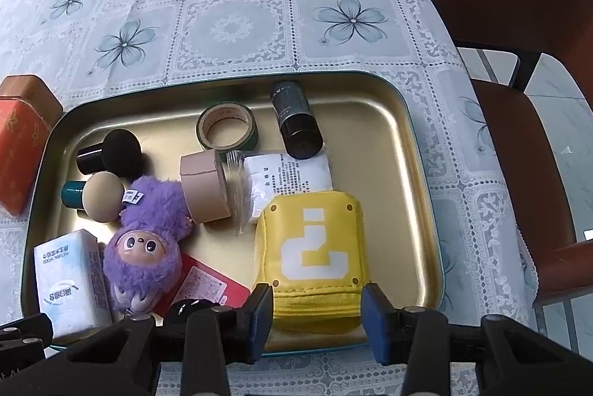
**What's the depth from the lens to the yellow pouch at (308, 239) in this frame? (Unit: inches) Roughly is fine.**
Roughly 8 in.

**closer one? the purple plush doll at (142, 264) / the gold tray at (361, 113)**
The purple plush doll.

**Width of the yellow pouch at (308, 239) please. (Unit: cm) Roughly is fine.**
Roughly 6 cm.

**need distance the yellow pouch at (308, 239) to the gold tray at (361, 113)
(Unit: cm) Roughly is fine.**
Roughly 15 cm.

